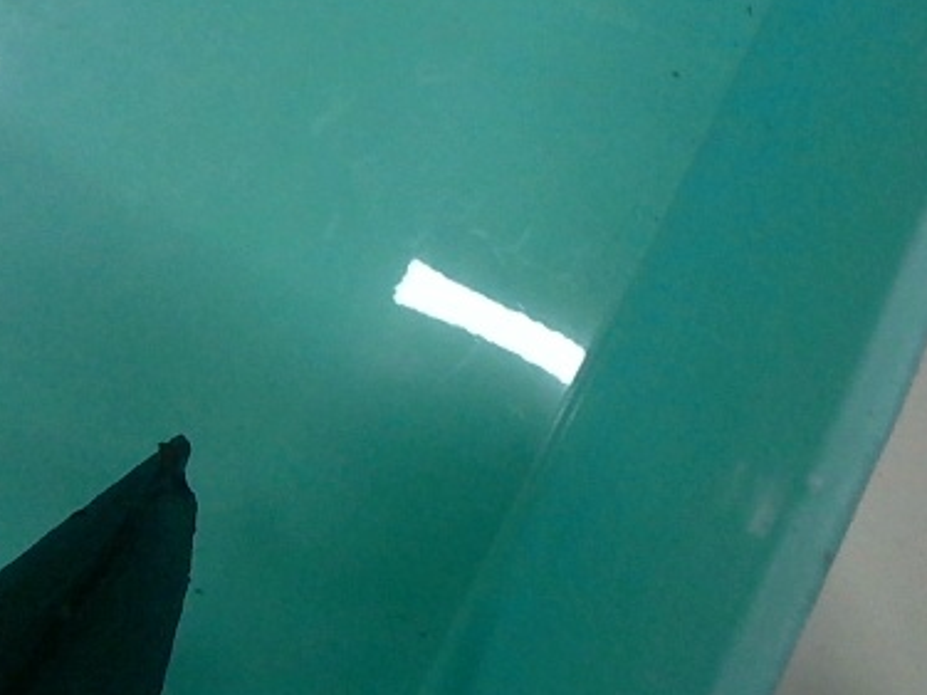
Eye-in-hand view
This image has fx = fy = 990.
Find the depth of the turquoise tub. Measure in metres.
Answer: 0.173 m
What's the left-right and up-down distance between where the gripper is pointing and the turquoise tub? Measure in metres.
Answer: left: 0.021 m / up: 0.011 m
